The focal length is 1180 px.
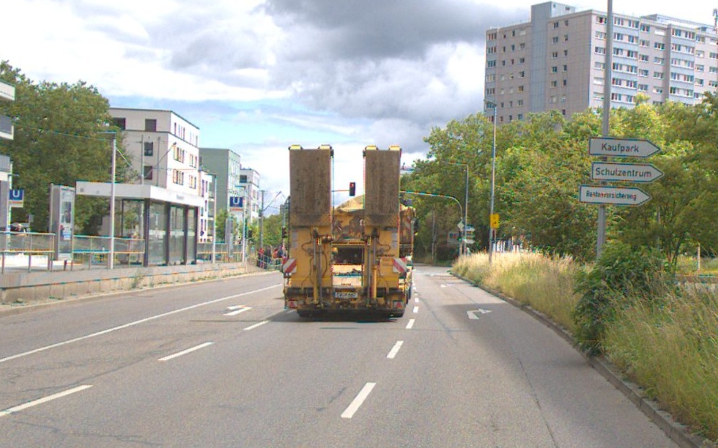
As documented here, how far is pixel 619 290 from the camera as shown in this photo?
51.8 ft

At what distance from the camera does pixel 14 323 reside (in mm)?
24500

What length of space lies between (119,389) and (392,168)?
1173cm

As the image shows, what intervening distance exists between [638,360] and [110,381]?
6.17m

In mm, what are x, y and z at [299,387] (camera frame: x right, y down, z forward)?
(-676, 1779, 13582)

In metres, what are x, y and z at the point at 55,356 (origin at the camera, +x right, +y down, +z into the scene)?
(-4.20, 1.77, 17.02)

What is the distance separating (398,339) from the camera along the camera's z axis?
20.4m

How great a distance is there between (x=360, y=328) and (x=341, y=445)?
535 inches

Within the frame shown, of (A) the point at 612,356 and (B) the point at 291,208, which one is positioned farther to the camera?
(B) the point at 291,208

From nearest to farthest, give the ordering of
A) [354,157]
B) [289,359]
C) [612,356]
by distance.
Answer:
1. [612,356]
2. [289,359]
3. [354,157]

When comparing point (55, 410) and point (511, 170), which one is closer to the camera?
point (55, 410)

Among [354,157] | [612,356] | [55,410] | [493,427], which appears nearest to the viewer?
[493,427]

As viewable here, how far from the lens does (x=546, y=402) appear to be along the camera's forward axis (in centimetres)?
1221

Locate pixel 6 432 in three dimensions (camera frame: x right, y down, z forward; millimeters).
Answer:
(-2909, 1661, 10179)

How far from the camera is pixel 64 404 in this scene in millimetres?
11944

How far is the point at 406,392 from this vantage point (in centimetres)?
1331

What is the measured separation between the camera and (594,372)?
14.9m

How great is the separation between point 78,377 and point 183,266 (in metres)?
34.1

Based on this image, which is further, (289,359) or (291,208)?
(291,208)

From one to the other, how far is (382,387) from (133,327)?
1069cm

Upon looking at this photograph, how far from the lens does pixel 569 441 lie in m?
9.77

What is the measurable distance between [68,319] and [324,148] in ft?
21.7

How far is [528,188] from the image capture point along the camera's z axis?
57724 mm
